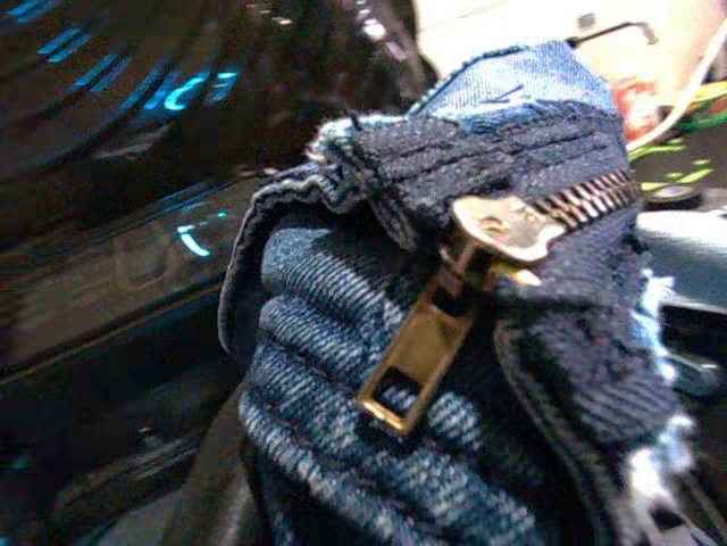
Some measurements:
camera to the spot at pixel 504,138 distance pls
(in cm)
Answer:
6.8cm
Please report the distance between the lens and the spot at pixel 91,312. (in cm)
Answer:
27.7cm
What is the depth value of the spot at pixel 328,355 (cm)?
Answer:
6.2cm
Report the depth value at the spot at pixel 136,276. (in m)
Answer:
0.282m
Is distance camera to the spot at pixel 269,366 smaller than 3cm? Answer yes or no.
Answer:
no
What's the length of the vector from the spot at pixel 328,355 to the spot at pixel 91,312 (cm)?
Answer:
26.8cm
